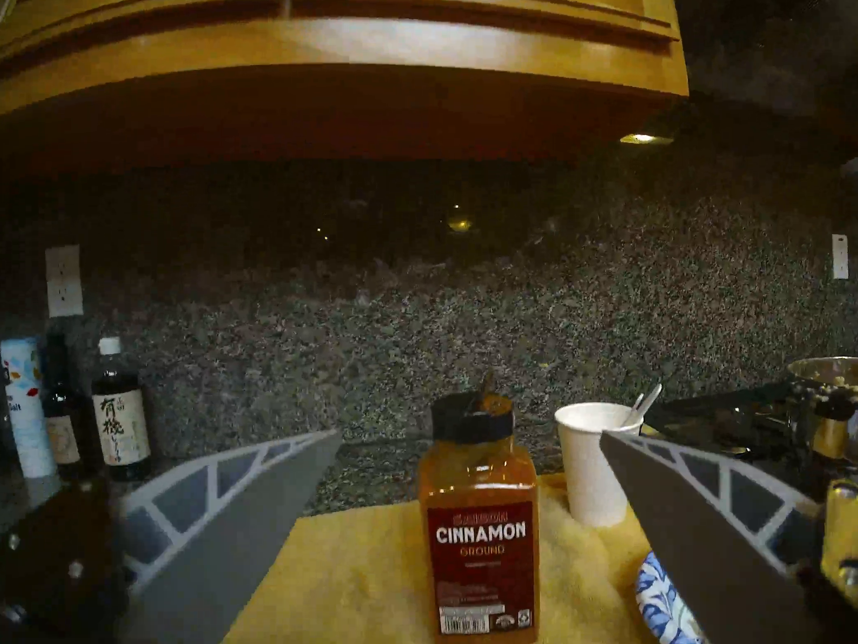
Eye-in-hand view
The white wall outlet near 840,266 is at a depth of 34 inches.
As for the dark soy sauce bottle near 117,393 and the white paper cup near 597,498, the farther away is the dark soy sauce bottle.
